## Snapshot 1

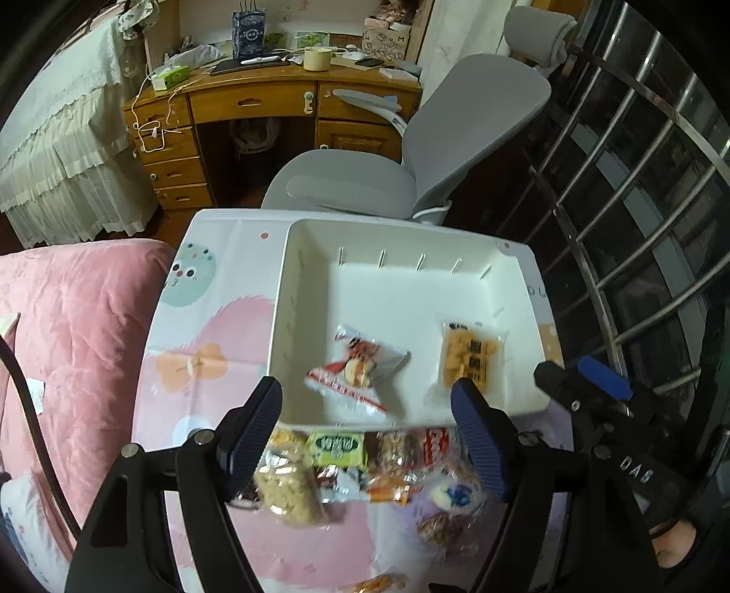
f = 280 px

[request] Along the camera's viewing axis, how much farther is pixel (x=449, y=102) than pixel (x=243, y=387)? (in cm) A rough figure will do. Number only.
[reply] 23
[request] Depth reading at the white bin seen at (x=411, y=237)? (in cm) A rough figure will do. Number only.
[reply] 36
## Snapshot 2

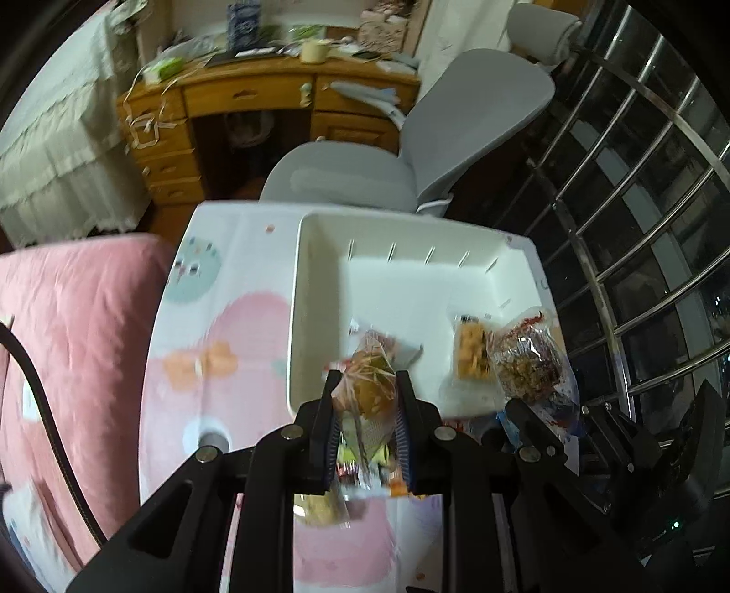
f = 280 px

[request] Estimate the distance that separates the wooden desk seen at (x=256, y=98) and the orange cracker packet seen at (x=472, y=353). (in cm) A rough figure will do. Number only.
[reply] 101
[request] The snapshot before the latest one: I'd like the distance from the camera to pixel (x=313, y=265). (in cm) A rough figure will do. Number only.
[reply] 40
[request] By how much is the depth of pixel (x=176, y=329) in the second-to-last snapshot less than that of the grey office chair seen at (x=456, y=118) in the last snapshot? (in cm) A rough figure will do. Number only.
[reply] 16
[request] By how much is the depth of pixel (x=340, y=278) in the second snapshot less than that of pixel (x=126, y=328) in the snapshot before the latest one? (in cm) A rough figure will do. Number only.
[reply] 7
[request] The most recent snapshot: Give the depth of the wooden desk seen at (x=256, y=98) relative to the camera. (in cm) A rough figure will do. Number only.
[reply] 72
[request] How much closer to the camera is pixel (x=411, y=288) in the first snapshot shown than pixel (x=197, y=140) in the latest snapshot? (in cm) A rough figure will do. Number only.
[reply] 45
